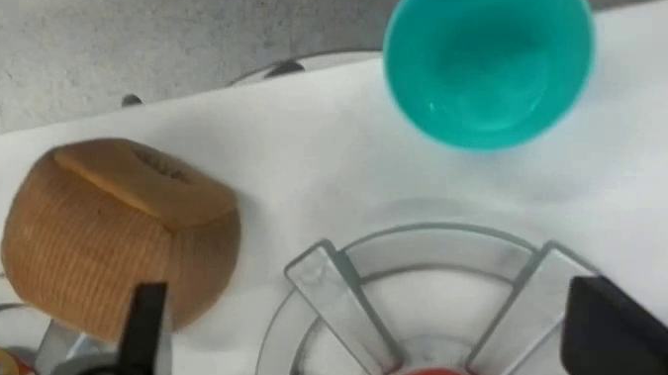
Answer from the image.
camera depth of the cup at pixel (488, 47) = 213 millimetres.
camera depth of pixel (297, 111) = 270 millimetres.
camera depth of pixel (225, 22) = 744 millimetres.
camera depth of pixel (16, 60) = 811 millimetres.
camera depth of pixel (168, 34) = 761 millimetres.
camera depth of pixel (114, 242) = 212 millimetres.
